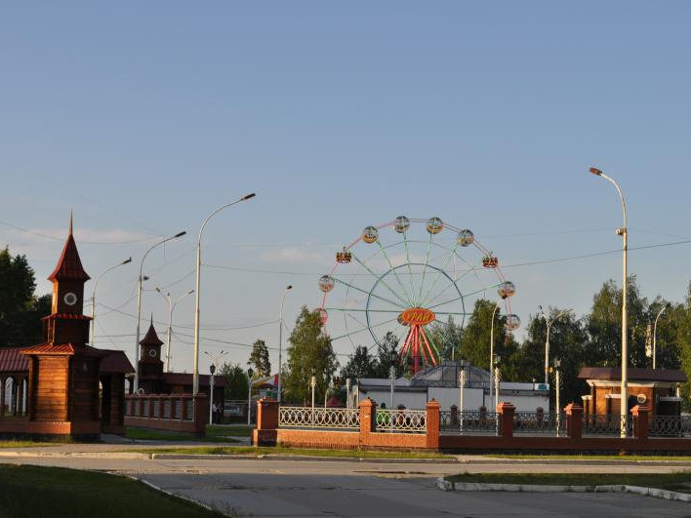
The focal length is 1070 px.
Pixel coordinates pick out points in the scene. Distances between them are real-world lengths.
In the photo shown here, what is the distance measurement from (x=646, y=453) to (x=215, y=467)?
19.7 meters

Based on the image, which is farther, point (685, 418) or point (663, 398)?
point (663, 398)

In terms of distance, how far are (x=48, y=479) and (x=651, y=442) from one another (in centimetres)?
2644

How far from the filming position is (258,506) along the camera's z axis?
17875 millimetres

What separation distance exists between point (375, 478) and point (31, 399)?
2087 centimetres

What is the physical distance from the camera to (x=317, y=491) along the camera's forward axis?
21401mm

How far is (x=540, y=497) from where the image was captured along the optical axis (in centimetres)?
2142

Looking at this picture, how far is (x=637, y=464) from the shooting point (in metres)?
34.6

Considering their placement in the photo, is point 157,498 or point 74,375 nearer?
point 157,498

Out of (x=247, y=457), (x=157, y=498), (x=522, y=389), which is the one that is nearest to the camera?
(x=157, y=498)

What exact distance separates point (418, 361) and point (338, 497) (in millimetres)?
59549

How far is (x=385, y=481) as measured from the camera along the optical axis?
2453cm

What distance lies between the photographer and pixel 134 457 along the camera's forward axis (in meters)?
32.0

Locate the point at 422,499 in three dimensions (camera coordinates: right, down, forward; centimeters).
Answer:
(144, 454, 2017)

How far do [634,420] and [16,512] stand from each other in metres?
31.3

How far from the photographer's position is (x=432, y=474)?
27.4 metres

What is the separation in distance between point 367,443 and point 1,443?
43.8 ft

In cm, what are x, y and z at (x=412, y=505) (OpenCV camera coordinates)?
(118, 436, 1892)

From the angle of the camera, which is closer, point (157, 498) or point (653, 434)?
point (157, 498)

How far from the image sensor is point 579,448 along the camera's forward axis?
39.5 metres

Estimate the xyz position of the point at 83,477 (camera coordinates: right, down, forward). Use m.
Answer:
(-5.36, 4.47, 21.80)

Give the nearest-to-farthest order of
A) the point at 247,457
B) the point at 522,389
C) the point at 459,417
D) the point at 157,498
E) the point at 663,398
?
the point at 157,498 → the point at 247,457 → the point at 459,417 → the point at 663,398 → the point at 522,389

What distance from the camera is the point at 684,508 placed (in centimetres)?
1920
